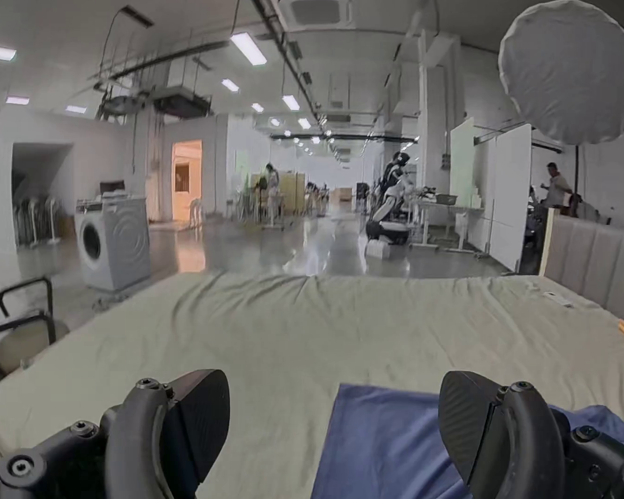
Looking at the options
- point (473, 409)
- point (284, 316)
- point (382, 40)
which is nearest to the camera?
point (473, 409)

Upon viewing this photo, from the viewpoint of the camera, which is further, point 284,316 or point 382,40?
point 382,40

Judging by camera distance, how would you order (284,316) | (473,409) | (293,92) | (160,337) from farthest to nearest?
1. (293,92)
2. (284,316)
3. (160,337)
4. (473,409)

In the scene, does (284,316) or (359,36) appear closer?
(284,316)

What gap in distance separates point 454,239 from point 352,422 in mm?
4883

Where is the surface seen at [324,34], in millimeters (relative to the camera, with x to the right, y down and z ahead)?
(185, -5629, 5504)

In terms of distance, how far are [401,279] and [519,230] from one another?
232.2 cm

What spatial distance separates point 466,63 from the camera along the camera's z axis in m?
5.30

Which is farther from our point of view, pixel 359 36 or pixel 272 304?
pixel 359 36

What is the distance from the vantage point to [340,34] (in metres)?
5.44

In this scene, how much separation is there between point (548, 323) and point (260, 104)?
27.778 feet

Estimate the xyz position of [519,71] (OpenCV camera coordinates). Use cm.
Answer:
(104.0, -93.6, 88.0)

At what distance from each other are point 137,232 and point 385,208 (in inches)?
138.37

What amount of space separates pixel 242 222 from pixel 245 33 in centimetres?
422.4

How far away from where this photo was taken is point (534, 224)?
403.1 cm

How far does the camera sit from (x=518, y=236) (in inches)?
95.13

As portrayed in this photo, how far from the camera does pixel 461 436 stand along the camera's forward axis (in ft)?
0.24

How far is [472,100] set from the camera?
5.66 metres

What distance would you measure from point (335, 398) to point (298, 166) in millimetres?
7679

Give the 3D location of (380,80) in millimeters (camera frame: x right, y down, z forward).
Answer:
(2016, -5283, 7028)

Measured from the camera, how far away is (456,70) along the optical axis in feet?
16.16

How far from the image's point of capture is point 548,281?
3.316ft

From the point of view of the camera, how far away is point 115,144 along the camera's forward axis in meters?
5.82
